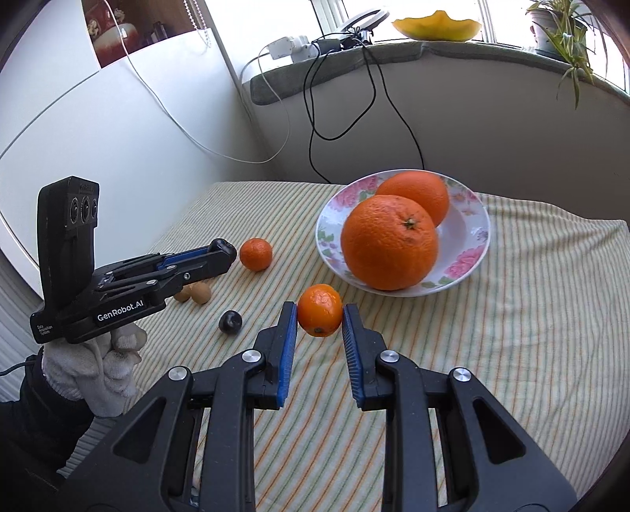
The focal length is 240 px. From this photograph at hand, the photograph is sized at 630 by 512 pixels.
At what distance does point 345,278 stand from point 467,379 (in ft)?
0.465

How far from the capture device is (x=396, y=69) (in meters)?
0.333

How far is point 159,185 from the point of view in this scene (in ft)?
1.380

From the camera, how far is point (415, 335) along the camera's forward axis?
0.576 feet

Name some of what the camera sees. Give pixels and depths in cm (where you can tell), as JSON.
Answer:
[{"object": "striped cloth", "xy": [532, 315]}, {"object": "small orange", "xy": [320, 310], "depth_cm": 11.3}, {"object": "plate", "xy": [469, 221], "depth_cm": 20.8}]

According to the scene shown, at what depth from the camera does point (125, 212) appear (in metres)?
0.365

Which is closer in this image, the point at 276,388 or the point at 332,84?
the point at 276,388

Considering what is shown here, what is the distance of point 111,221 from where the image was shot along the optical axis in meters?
0.341

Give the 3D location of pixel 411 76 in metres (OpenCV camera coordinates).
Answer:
(0.170, -0.310, 0.331)

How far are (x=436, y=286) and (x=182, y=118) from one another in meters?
0.563

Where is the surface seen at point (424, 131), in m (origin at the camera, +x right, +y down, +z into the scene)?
(0.213, -0.231, 0.404)

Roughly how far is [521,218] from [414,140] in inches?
11.47

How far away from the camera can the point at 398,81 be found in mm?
350

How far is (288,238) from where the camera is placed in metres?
0.305

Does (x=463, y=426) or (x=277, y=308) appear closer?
(x=463, y=426)

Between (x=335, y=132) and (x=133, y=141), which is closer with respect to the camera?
(x=133, y=141)

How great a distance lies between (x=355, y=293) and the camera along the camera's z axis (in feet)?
0.733

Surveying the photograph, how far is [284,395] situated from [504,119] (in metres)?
0.502
